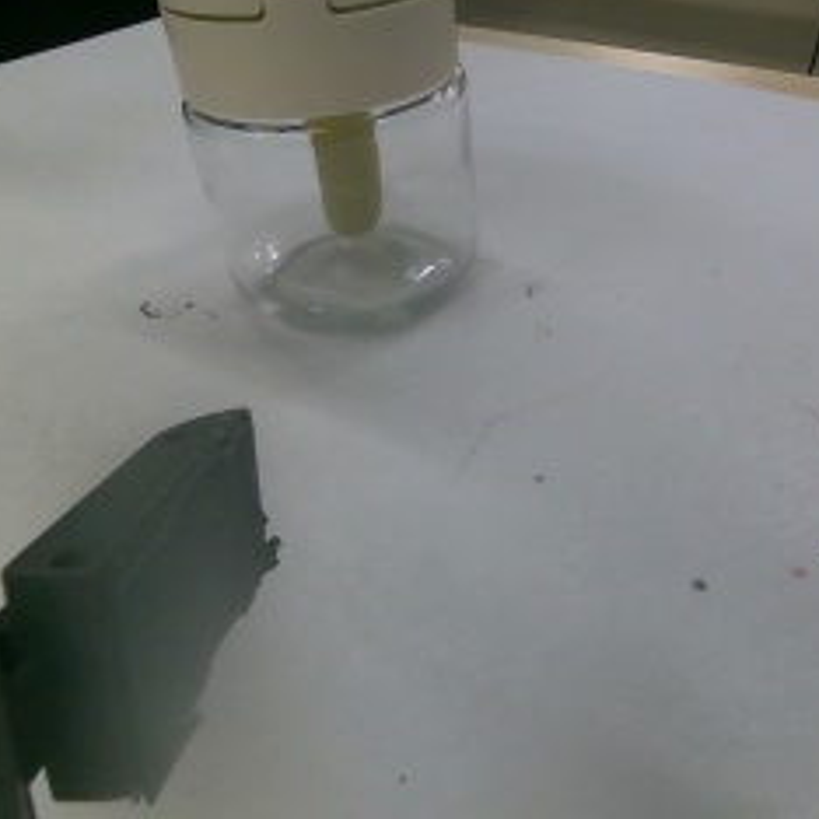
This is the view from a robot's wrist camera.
The z-distance from the camera to the stem at (344, 173) is two hundred ten millimetres.
The real width of the stem at (344, 173) is roughly sixteen millimetres.
The maximum extent of the stem at (344, 173) is roughly thirty-three millimetres.
